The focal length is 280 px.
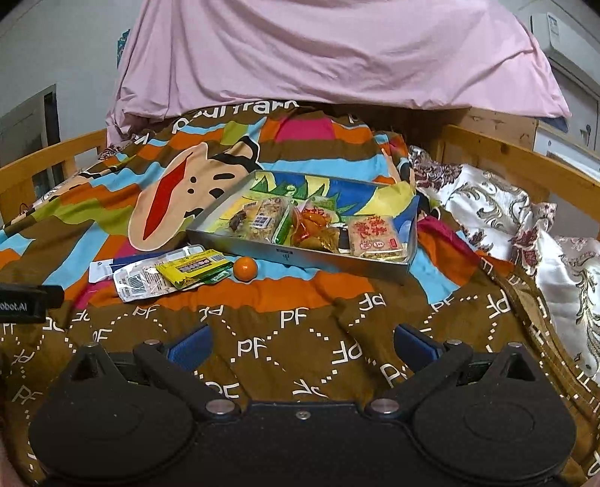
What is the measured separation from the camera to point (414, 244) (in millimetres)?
367

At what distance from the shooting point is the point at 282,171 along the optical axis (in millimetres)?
583

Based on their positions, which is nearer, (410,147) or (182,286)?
(182,286)

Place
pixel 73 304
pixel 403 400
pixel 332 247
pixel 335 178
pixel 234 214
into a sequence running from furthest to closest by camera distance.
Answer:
1. pixel 335 178
2. pixel 234 214
3. pixel 332 247
4. pixel 73 304
5. pixel 403 400

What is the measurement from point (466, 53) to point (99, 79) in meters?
1.502

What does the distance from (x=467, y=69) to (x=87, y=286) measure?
95.6 cm

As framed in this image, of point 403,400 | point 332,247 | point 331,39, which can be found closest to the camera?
point 403,400

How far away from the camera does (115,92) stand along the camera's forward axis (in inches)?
28.09

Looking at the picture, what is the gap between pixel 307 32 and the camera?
0.619m

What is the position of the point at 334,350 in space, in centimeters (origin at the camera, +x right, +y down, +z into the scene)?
(3.0, 8.8, 25.9)

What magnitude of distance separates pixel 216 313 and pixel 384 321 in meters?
0.175

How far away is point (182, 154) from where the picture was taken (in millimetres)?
593

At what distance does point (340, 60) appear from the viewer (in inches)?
25.00

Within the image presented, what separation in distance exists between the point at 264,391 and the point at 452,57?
0.867 m

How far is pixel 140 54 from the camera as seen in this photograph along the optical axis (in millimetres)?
687

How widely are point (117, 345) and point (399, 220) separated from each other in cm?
44.1

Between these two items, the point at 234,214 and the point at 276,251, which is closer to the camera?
the point at 276,251

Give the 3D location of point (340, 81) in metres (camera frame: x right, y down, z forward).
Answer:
(0.104, -0.495, 0.666)

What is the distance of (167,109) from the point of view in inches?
31.67

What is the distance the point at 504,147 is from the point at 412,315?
450mm

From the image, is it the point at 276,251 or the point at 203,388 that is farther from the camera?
the point at 276,251

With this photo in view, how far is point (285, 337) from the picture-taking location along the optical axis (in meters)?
0.274

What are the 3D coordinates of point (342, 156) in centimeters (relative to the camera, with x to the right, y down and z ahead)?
(9.3, -24.2, 63.1)
